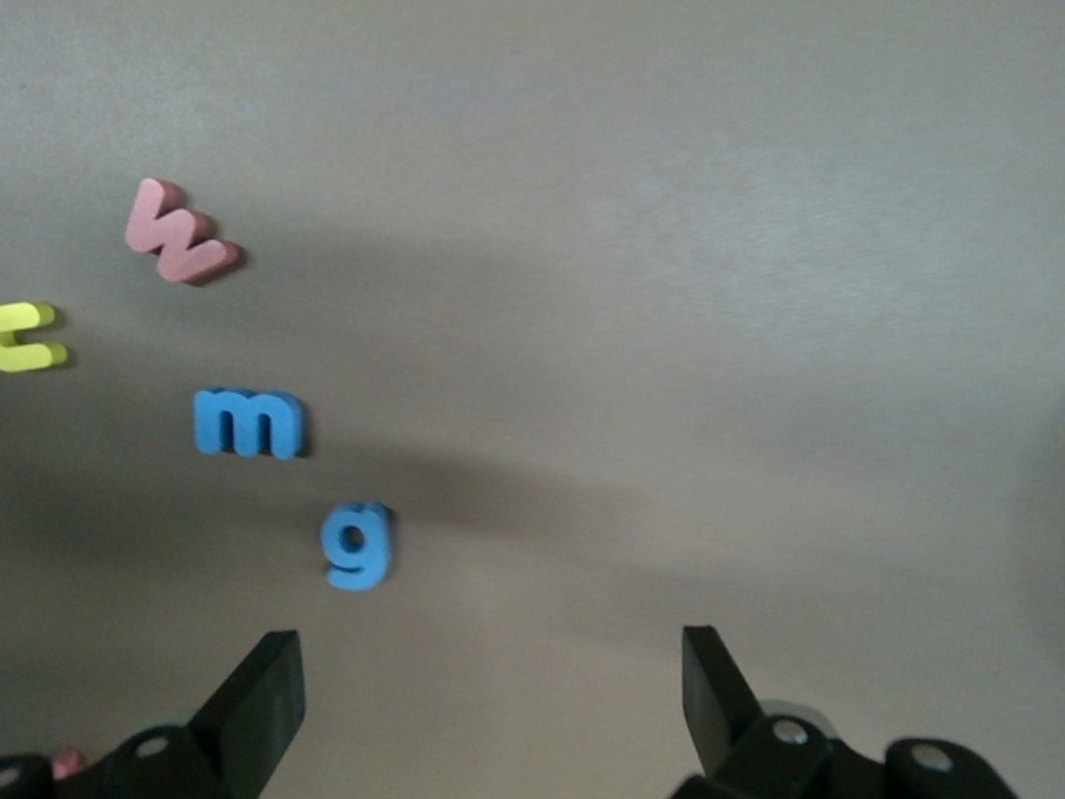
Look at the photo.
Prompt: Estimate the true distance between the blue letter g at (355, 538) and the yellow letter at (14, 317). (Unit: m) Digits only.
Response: 0.143

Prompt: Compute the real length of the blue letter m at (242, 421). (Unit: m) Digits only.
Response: 0.039

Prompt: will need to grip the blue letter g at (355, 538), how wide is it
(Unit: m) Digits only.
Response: 0.025

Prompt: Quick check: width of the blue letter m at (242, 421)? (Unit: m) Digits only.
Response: 0.024

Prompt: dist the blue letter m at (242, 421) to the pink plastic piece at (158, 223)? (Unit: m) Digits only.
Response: 0.073

